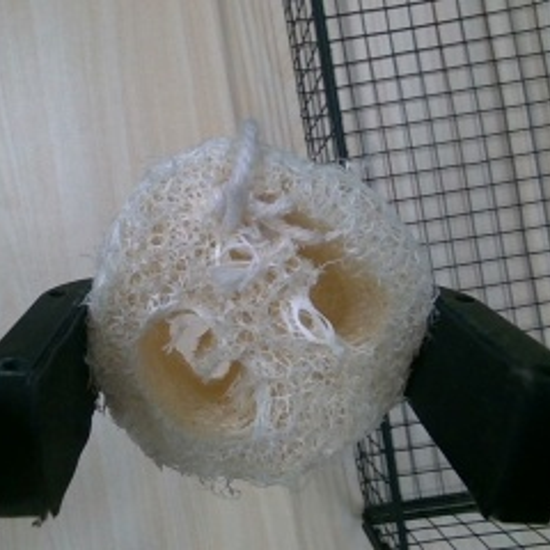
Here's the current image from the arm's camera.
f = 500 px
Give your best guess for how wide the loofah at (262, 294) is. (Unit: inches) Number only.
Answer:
2.0
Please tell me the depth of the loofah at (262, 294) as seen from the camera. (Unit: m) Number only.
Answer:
0.070
